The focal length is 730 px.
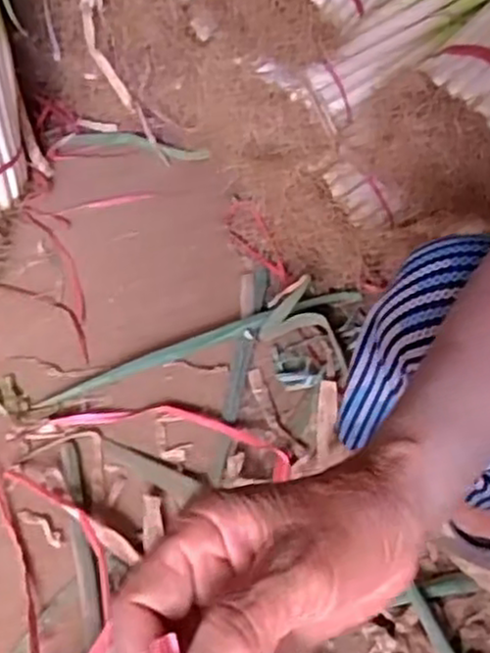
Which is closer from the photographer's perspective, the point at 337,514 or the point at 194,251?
the point at 337,514

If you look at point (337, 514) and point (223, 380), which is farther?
point (223, 380)

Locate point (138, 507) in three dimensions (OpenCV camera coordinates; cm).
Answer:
(-12.0, 20.2, 86.5)

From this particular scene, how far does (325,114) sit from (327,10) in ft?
0.488

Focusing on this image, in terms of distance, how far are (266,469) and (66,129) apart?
0.788 metres

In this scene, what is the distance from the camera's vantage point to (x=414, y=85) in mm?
821

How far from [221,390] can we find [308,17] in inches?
18.97

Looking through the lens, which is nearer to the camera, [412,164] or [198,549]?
[198,549]

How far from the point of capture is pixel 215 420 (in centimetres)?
91.9

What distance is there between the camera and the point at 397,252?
35.45 inches

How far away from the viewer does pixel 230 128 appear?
1071 millimetres

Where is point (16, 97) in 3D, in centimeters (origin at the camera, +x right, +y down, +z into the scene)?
(-36.9, -36.9, 113.5)

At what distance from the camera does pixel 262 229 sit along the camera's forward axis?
42.81 inches

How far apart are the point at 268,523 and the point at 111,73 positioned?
1040 mm

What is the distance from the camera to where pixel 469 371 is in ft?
1.092

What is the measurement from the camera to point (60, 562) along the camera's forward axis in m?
0.832

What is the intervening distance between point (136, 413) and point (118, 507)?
0.120 metres

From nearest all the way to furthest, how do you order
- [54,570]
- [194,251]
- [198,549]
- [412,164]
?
[198,549] < [54,570] < [412,164] < [194,251]

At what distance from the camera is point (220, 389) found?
3.131ft

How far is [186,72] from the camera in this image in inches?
44.61

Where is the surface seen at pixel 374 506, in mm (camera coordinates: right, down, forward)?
(49, 66, 284)

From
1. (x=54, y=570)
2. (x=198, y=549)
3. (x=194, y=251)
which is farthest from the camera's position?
(x=194, y=251)

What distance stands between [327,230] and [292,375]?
0.203 m
